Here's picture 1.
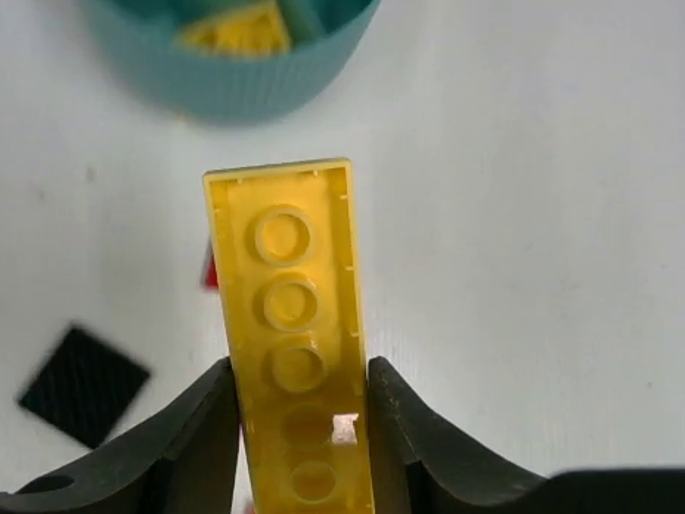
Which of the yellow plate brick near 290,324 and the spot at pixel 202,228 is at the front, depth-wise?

yellow plate brick near 290,324

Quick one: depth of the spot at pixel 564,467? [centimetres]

34.6

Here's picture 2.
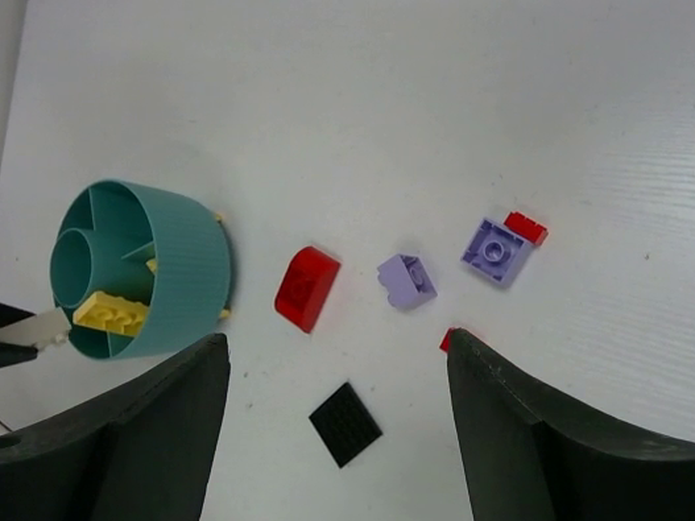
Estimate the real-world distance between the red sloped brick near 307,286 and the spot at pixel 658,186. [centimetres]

24.1

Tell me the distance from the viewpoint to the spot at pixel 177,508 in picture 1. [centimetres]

8.0

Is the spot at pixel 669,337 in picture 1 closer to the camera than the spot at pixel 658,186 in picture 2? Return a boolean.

false

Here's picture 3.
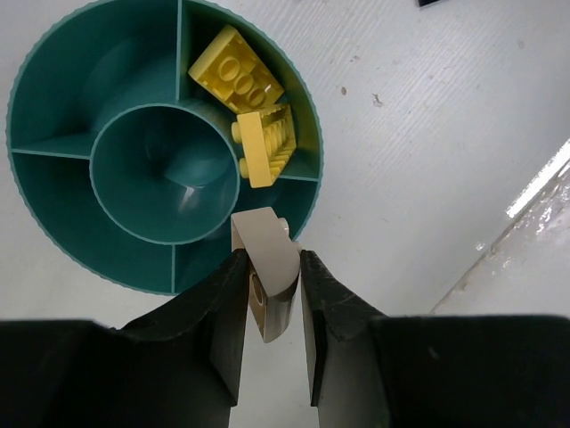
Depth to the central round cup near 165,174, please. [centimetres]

23.0

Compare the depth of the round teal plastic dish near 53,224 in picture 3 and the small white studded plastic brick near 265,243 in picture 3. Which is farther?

round teal plastic dish

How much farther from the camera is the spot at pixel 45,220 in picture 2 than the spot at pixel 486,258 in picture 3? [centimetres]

32.3

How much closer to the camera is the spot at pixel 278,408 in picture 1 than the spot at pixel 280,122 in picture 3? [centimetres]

6.3

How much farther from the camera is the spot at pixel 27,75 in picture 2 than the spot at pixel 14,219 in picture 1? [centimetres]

40.8

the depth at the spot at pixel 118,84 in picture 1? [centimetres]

32.9

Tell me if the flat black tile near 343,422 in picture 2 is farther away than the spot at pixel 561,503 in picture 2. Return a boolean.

true

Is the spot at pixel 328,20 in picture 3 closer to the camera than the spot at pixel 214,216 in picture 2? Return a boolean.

true

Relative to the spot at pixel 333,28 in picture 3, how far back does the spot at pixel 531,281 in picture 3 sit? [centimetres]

11.1

